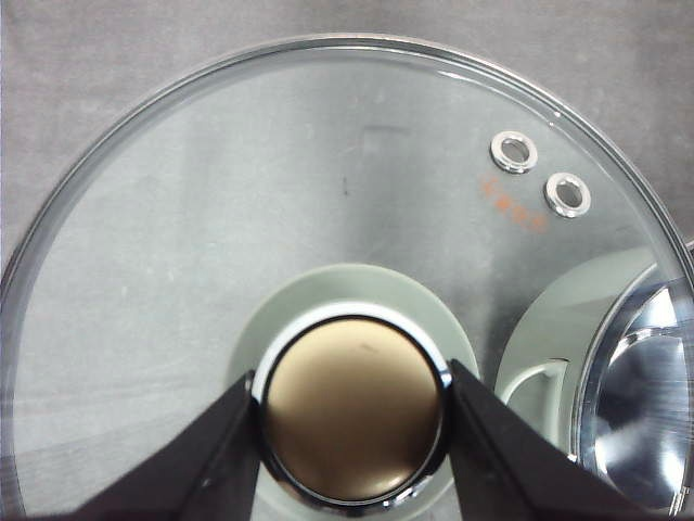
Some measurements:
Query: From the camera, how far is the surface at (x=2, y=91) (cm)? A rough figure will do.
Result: 41 cm
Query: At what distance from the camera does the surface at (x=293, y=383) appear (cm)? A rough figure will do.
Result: 11 cm
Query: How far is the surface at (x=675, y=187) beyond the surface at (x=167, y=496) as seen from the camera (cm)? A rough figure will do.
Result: 35 cm
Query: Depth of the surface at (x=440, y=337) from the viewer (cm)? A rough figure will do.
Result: 13 cm
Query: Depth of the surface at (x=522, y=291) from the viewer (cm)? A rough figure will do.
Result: 34 cm
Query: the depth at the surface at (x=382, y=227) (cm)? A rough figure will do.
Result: 37 cm
